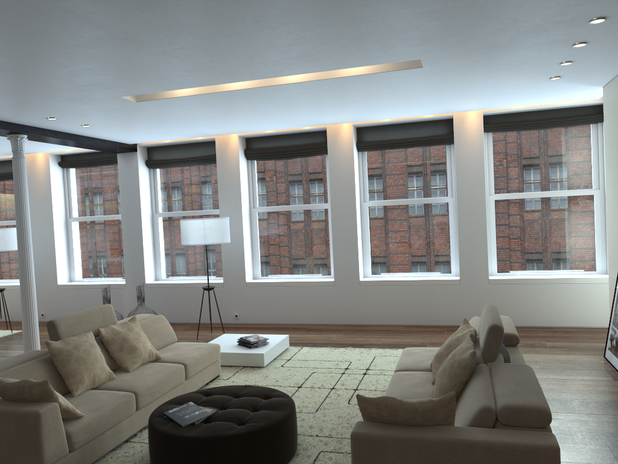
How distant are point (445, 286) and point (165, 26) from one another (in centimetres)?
550

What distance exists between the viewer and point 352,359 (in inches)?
243

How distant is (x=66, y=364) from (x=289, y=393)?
2008 mm

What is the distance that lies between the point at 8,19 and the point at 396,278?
610 cm

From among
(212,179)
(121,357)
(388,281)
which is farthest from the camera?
(212,179)

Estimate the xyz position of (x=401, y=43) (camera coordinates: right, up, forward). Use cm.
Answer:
(71, 145, 412)

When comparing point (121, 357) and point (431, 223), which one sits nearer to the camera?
point (121, 357)

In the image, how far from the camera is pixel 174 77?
4791 millimetres

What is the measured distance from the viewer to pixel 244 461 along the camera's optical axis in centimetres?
340

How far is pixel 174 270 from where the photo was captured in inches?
365

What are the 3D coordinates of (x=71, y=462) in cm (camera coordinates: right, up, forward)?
(-158, -153, 356)

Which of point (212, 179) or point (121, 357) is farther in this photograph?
point (212, 179)

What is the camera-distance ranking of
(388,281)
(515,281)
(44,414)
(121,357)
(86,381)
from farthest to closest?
1. (388,281)
2. (515,281)
3. (121,357)
4. (86,381)
5. (44,414)

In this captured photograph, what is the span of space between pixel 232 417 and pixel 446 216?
523 cm

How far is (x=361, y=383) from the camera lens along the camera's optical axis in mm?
5272

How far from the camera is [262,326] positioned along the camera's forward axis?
833cm

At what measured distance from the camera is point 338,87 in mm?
5486

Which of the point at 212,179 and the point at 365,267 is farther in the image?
the point at 212,179

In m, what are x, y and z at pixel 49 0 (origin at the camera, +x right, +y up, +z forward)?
(-1.47, 1.30, 3.02)

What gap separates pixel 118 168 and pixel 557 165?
6.92 meters

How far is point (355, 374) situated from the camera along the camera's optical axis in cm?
557

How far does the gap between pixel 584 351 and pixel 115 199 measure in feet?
25.3

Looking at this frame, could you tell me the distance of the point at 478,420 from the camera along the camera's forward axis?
9.09ft
